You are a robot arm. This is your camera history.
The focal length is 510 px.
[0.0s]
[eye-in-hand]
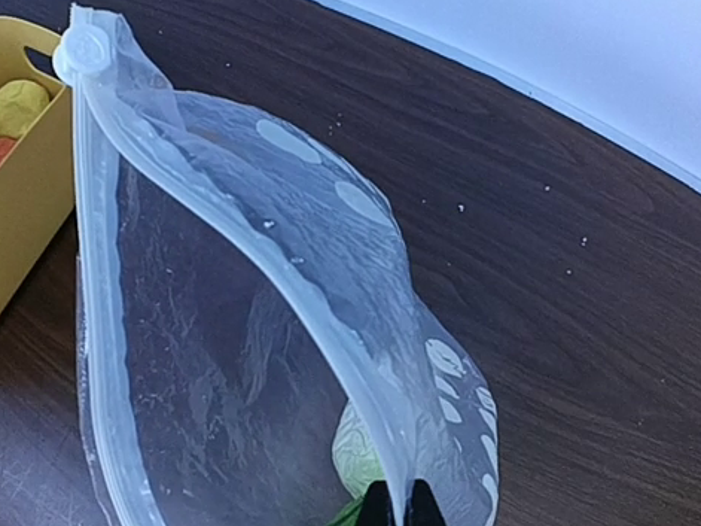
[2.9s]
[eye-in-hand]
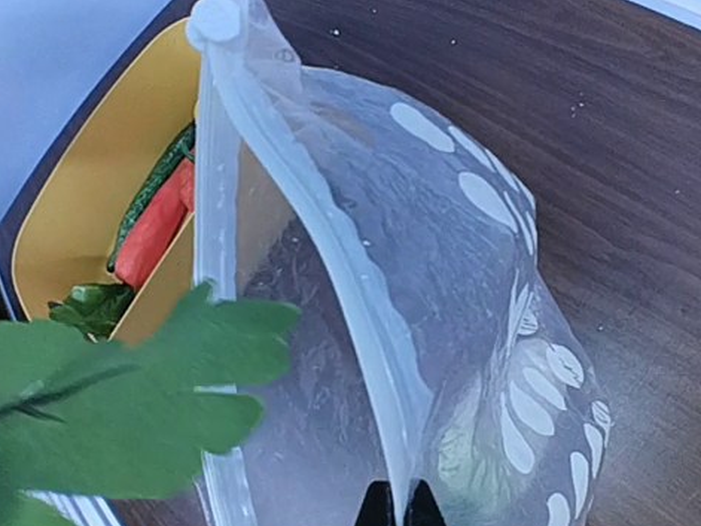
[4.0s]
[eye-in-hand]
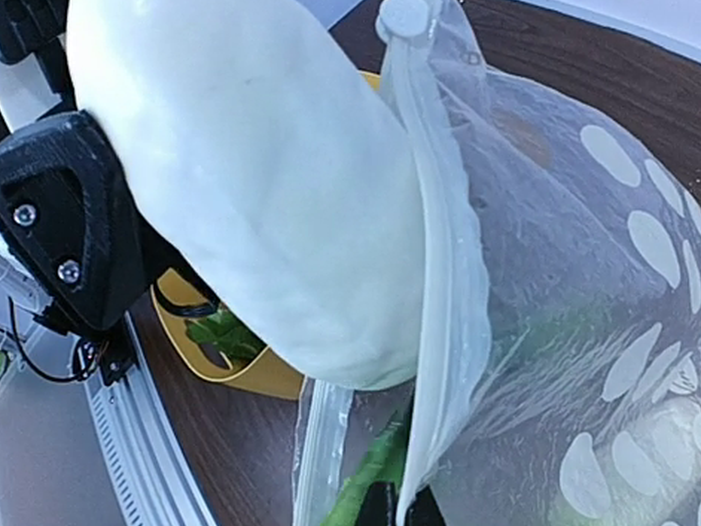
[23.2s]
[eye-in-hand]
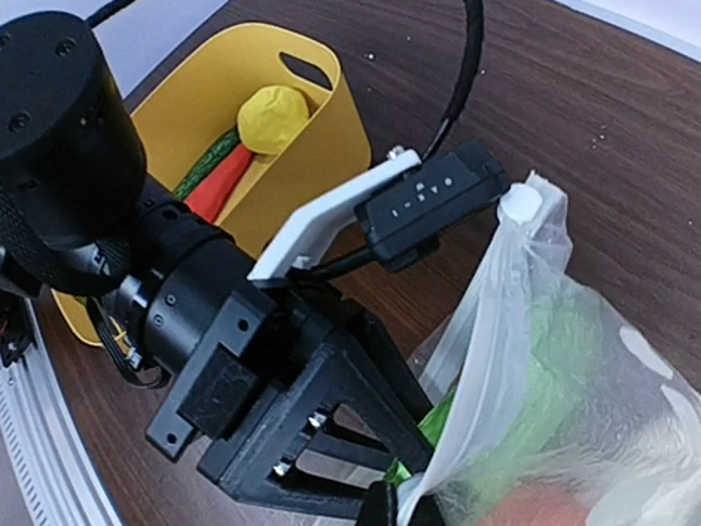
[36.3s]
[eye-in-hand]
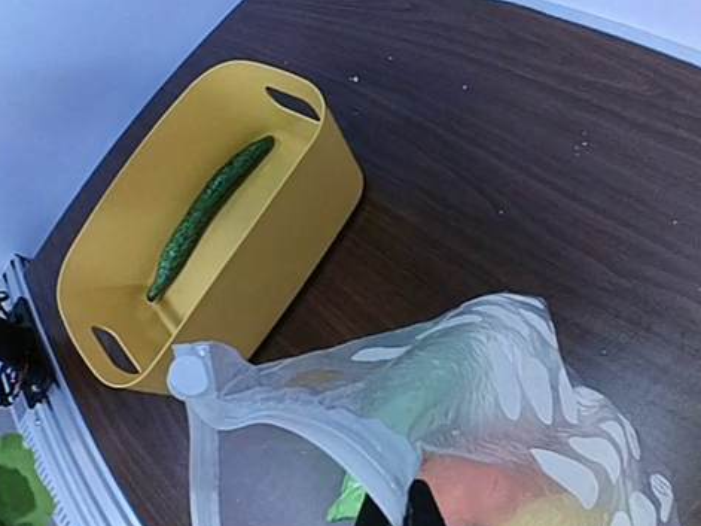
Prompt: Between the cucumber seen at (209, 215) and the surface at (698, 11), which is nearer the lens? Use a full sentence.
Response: Comparing how far the surface at (698, 11) and the cucumber seen at (209, 215) are from the camera, the nearer is the surface at (698, 11).

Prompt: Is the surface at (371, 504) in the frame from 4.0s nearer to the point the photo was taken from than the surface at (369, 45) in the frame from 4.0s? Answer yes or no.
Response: yes

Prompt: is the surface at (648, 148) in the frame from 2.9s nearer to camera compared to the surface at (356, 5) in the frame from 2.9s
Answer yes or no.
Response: yes

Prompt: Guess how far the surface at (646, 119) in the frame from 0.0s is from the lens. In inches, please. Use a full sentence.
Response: The depth at the surface at (646, 119) in the frame from 0.0s is 17.2 in.

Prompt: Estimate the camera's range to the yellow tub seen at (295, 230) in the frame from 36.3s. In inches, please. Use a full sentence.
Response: The yellow tub seen at (295, 230) in the frame from 36.3s sits 16.4 in from the camera.

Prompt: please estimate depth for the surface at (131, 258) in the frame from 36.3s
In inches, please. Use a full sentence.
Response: The depth of the surface at (131, 258) in the frame from 36.3s is 21.0 in.

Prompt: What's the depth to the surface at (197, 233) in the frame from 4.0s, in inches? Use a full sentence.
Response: The picture puts the surface at (197, 233) in the frame from 4.0s at a depth of 3.8 in.

